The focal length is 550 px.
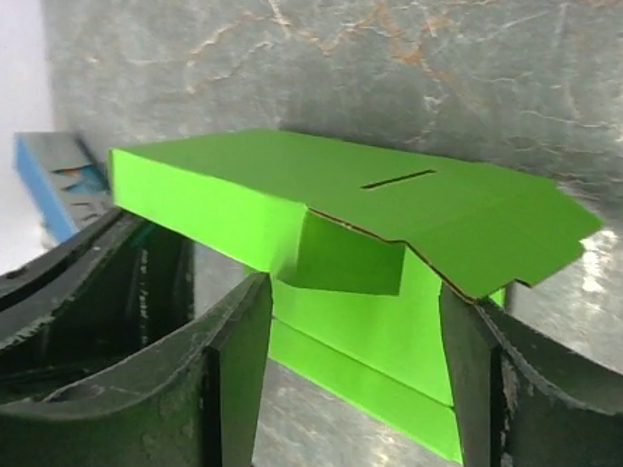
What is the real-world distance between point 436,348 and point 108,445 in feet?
0.62

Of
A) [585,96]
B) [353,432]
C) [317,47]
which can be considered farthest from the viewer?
[353,432]

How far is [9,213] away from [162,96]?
1.319ft

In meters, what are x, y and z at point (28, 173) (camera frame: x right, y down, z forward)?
(-0.248, -0.053, 0.505)

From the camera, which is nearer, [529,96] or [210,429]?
[210,429]

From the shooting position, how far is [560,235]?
0.14m

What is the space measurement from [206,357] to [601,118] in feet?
0.43

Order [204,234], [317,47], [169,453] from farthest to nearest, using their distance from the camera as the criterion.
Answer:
1. [317,47]
2. [204,234]
3. [169,453]

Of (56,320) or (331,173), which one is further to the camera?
(56,320)

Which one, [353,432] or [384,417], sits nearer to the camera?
[384,417]

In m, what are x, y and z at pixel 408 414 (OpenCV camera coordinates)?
(0.044, 0.081, 0.246)

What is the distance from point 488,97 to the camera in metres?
0.18

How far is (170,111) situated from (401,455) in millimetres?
259

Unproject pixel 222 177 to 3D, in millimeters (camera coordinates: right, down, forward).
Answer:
(-28, -18, 176)

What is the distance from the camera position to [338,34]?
23.5 cm

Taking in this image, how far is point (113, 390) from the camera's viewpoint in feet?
0.26

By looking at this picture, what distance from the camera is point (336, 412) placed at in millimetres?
298

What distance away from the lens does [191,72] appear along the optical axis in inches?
13.51

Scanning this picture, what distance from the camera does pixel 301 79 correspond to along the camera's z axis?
261mm

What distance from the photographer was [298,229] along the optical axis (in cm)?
14.5

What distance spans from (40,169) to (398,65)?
38.3cm

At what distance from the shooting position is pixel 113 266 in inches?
9.15

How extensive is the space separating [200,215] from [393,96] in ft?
0.30
